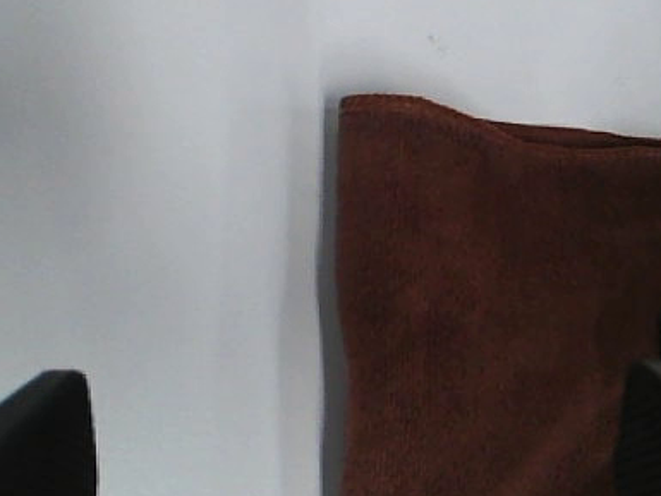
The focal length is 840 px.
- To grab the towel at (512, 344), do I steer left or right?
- Right.
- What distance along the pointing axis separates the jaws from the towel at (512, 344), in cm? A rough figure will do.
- 13cm.
